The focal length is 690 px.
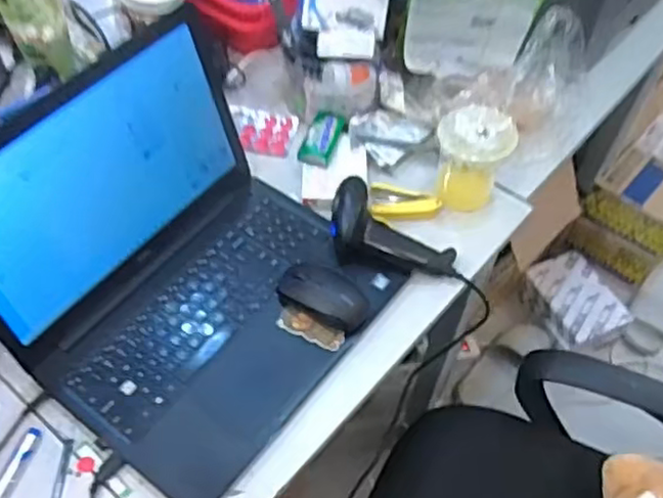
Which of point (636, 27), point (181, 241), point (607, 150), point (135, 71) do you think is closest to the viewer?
point (135, 71)

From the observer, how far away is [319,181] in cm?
91.0

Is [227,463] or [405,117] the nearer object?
[227,463]

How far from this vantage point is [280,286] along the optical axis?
796 millimetres

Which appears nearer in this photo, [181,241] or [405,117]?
[181,241]

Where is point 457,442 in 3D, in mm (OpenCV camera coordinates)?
(173, 266, 955)

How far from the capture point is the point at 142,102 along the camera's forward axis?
74.4 centimetres

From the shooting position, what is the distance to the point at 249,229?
0.86 meters

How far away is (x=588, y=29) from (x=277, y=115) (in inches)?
16.92

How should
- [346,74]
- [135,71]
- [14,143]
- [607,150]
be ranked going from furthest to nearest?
1. [607,150]
2. [346,74]
3. [135,71]
4. [14,143]

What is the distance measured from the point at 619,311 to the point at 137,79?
1.23 m

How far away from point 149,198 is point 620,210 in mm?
1139

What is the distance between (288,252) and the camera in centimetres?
83.8

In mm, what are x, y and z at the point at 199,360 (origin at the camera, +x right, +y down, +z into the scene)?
(-145, 122, 749)

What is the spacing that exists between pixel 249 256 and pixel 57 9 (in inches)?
18.29

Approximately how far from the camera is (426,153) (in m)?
0.94

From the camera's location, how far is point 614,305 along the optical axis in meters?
1.57

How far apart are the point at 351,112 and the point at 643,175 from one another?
90.9 cm

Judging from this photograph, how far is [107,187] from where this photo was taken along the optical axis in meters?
0.74

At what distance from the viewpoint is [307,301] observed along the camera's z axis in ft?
2.49

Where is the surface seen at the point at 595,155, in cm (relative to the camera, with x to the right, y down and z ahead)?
(52.7, -18.5, 143.5)

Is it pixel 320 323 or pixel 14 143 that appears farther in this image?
pixel 320 323

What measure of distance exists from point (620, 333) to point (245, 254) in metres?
1.08
